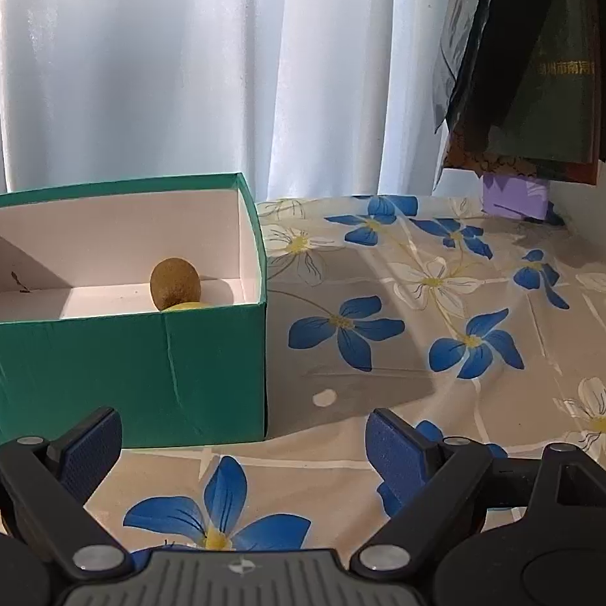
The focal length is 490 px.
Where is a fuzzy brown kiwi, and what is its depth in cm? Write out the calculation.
Pixel: (175, 282)
Endpoints: (150, 285), (200, 281)
Span in pixels = √((200 − 150)² + (285 − 281)²) = 50 px
Real span ≈ 4.3 cm
Distance from the camera = focal length × real span / span in pixels = 490 × 4.3 / 50 = 42.1 cm
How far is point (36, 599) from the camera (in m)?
0.045
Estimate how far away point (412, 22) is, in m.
0.499
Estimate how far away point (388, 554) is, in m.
0.056
